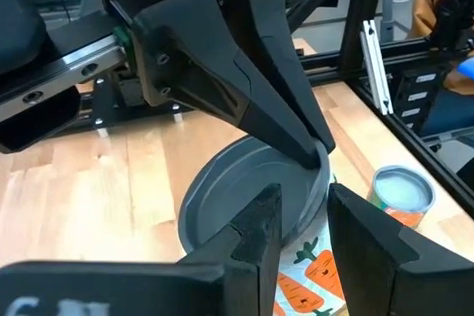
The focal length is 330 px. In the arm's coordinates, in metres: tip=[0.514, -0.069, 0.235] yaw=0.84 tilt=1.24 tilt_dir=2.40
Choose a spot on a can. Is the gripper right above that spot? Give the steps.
Can: pixel (402, 192)
Spot straight below the gripper: (301, 205)
Offset right in the image ≈ 0.131 m
Offset up in the image ≈ 0.158 m
Image right, in the arm's axes = (cos(yaw), sin(yaw)) = (cos(0.84), sin(0.84)) = (0.667, 0.745)
Image up, in the arm's axes = (-sin(yaw), cos(yaw)) = (-0.745, 0.667)
Move = offset right × image right + offset up × image up = 0.131 × (0.667, 0.745) + 0.158 × (-0.745, 0.667) = (-0.030, 0.203) m
New position = tip + move = (0.514, -0.069) + (-0.030, 0.203) = (0.484, 0.134) m
Distance to move = √((-0.030)² + 0.203²) = 0.205 m
Lined up (within 0.02 m)? 0.205 ≥ 0.02, so no
